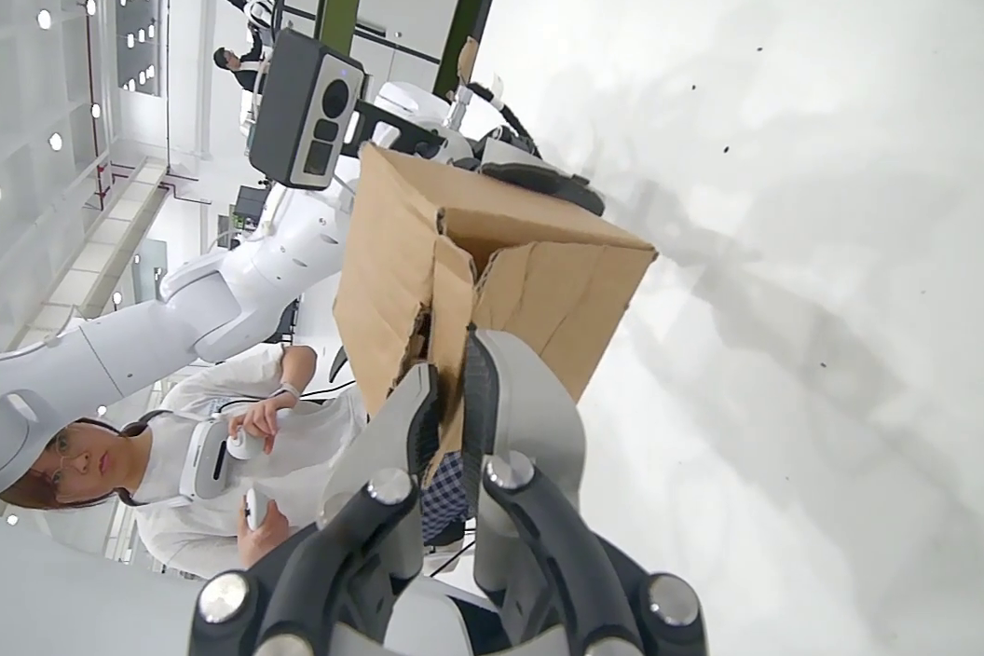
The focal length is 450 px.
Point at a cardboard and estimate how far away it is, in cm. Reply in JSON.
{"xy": [448, 250], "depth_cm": 12.8}
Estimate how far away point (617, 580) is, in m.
0.066
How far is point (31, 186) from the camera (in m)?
4.450
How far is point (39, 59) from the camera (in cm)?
430.7
